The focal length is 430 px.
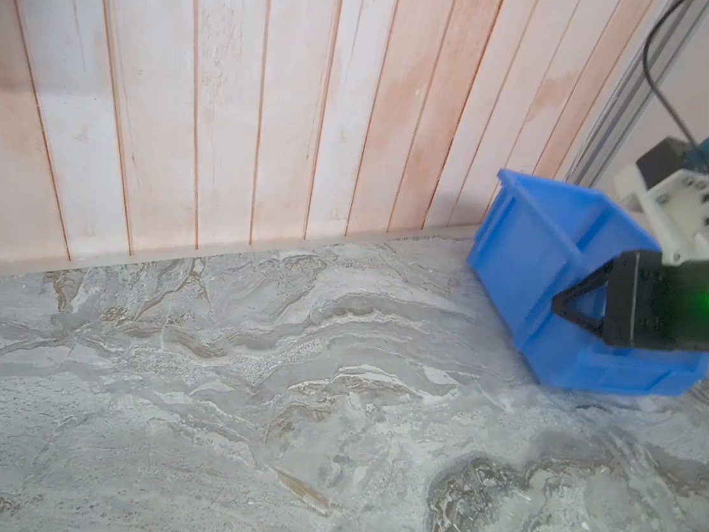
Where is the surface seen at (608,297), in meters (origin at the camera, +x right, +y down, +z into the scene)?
(0.186, 0.025, 0.343)

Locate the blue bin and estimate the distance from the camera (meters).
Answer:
(539, 260), 0.469 meters

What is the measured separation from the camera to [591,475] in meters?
0.387

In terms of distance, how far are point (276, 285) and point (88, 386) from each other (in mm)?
208

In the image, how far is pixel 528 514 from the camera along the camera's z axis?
0.340m

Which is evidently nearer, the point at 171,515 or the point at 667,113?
the point at 171,515

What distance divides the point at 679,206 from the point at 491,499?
252mm

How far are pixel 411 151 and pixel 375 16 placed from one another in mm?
163

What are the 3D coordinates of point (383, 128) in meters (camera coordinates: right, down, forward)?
(0.031, -0.153, 0.558)

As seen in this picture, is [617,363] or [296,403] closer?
[296,403]

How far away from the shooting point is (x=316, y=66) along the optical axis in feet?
1.570

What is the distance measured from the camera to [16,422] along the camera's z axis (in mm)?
279

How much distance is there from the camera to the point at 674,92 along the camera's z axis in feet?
2.229

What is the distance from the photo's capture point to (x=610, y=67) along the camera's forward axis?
686mm

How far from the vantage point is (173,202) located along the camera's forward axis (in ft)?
1.548

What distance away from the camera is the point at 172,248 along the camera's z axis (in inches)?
19.68

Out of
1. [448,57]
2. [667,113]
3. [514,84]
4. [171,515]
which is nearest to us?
[171,515]

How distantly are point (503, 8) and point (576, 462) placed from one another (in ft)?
1.524
